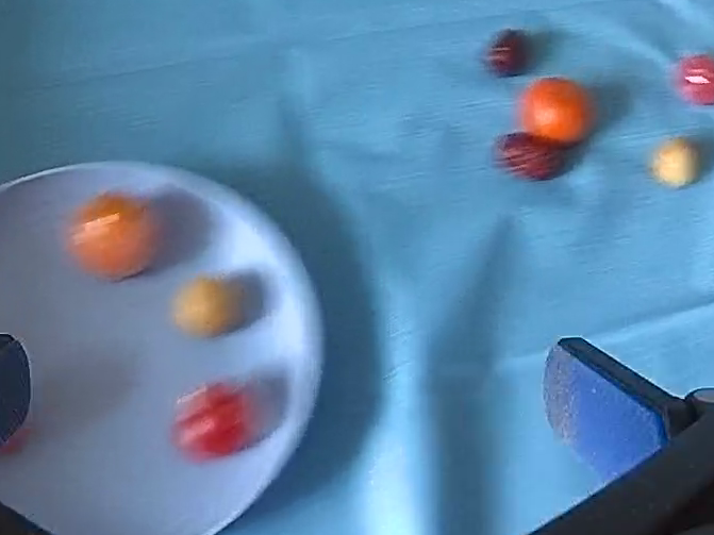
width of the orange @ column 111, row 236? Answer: 1.5 inches
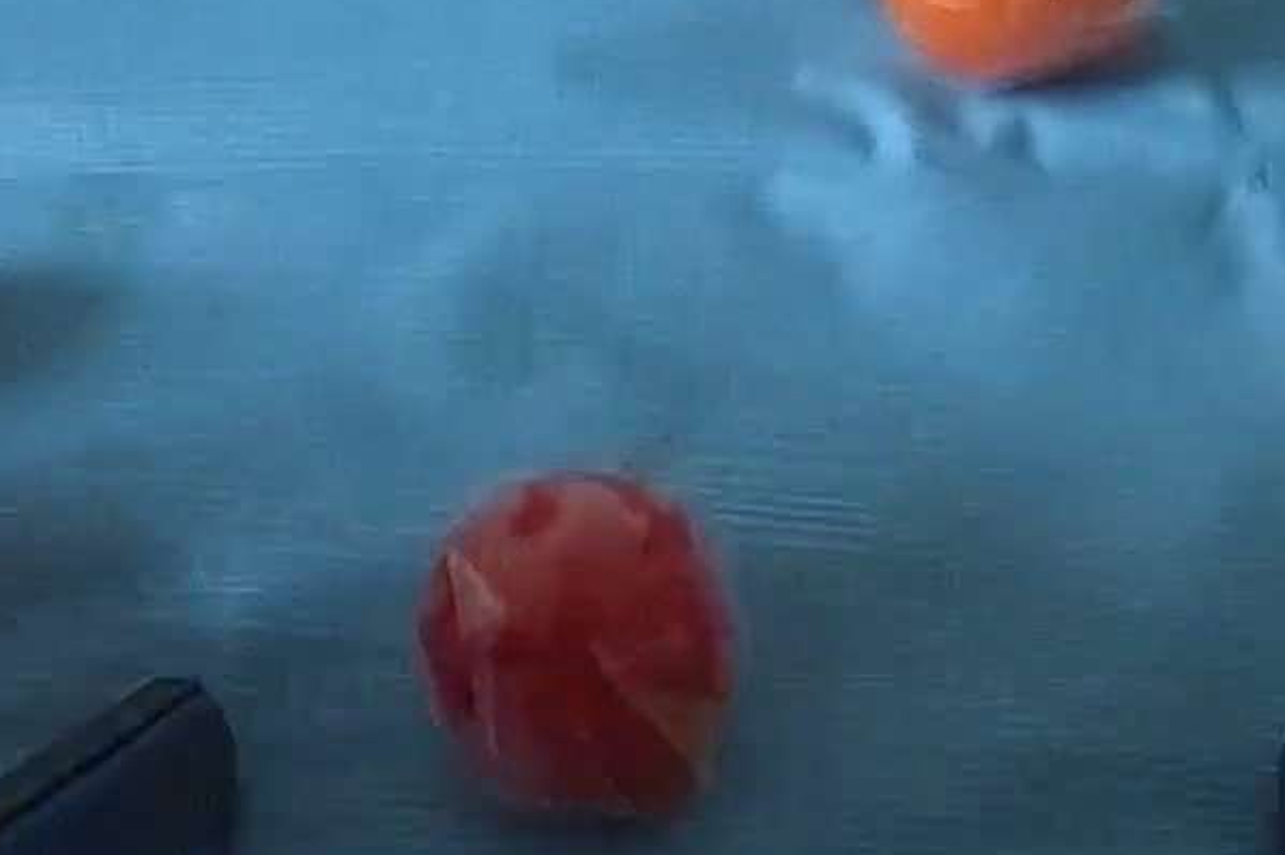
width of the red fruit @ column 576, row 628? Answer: 1.0 inches
